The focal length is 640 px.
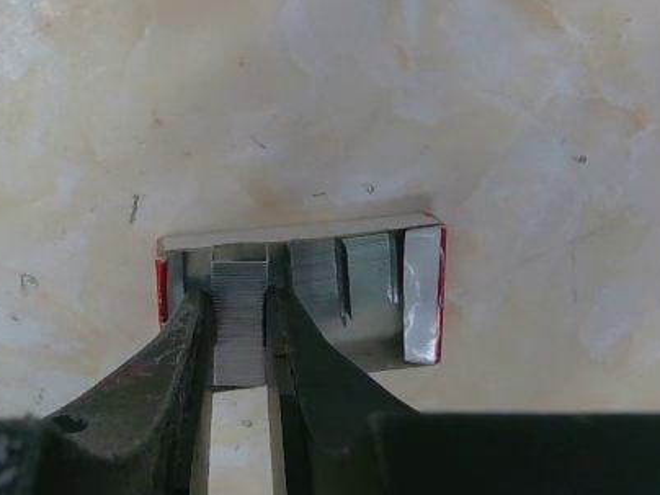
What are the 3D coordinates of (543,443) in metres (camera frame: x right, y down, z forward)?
(0.011, 0.010, 0.035)

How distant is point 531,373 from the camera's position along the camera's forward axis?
0.617 ft

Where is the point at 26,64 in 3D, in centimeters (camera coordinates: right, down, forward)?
(-6.4, -3.9, 12.8)

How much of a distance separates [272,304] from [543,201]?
0.08 metres

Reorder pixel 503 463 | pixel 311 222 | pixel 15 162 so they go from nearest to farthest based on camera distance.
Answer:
1. pixel 503 463
2. pixel 15 162
3. pixel 311 222

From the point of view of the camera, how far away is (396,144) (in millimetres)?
154

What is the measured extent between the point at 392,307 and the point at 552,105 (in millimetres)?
63

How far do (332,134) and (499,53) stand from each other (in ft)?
0.14

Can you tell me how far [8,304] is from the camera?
14.6cm

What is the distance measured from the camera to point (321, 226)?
0.512ft

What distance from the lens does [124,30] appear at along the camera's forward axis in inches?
5.11

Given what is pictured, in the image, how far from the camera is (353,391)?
3.47 inches

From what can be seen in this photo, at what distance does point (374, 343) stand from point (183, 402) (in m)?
0.09

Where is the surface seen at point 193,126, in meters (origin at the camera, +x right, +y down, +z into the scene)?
(-0.031, -0.027, 0.141)

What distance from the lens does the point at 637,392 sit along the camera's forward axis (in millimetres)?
200

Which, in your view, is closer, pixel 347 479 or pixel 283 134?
pixel 347 479

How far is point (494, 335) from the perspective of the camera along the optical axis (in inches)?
7.10

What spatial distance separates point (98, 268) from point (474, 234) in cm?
9.4

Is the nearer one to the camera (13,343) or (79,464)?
(79,464)

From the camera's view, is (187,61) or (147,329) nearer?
(187,61)

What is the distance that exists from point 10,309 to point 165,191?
4.7 cm

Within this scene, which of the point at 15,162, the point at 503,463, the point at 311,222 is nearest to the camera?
the point at 503,463

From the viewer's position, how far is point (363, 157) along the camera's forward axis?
15.3cm
